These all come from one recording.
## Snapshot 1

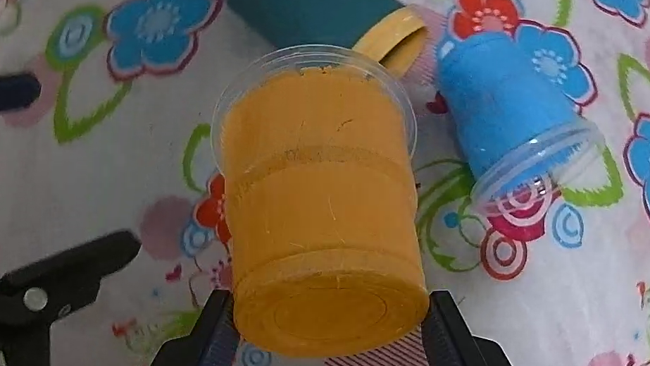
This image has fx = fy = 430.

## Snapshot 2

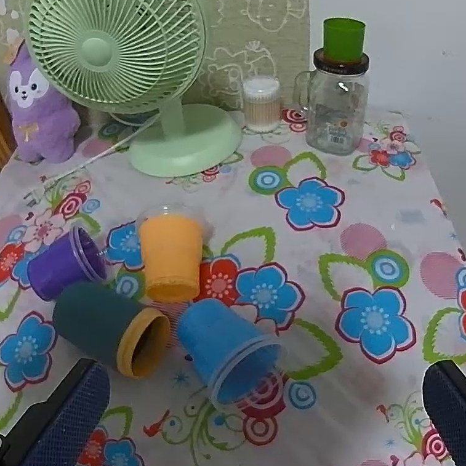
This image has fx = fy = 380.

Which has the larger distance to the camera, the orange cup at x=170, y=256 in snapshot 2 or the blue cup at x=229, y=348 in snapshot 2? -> The orange cup
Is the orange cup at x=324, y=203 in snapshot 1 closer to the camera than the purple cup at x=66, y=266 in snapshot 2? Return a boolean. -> True
